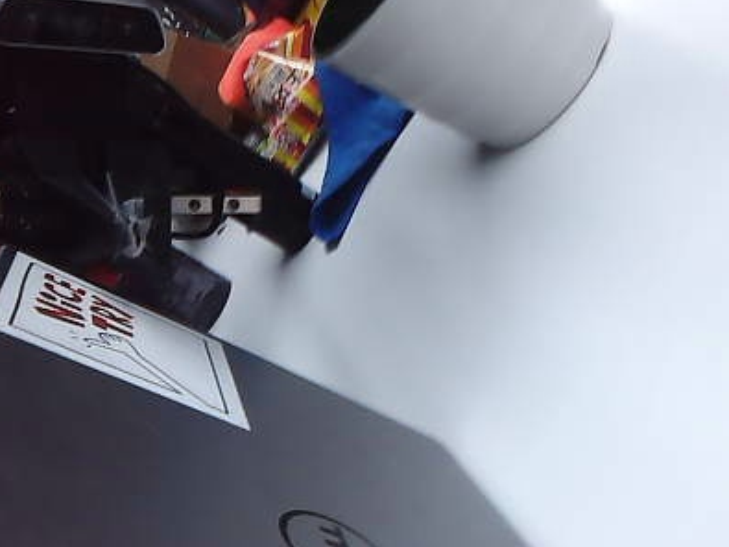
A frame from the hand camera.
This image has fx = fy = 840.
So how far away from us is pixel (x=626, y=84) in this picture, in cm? 47.5 cm
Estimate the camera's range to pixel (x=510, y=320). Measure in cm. 44.7 cm
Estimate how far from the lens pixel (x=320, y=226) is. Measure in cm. 74.7 cm
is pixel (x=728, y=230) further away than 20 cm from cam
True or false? true
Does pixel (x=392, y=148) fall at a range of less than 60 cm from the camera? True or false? false
